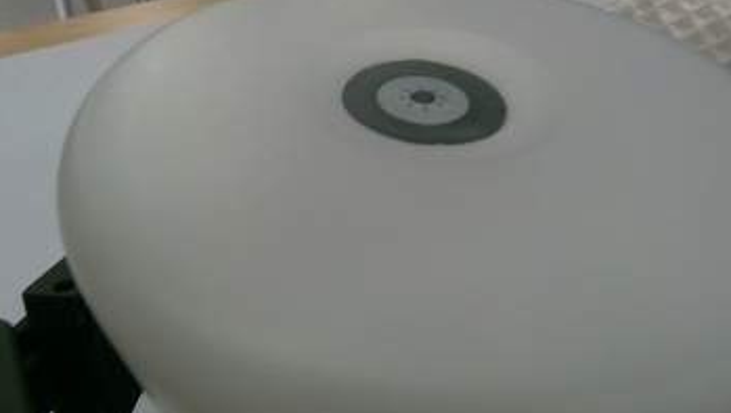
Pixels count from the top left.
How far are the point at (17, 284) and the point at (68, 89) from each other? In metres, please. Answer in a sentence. Measured in 3D, the distance from the point at (17, 284) to the point at (68, 89) is 0.152 m.
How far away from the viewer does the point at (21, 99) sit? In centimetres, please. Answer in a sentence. Relative to the camera, the point at (21, 99) sits at a depth of 26.4 cm.
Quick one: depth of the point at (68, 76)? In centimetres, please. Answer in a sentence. The distance between the lens and the point at (68, 76) is 28.5 cm.
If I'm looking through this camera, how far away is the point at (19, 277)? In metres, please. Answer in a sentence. The point at (19, 277) is at a depth of 0.177 m.
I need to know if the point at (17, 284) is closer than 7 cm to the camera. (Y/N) N
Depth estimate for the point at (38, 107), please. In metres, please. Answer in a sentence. The range from the camera to the point at (38, 107) is 0.259 m.
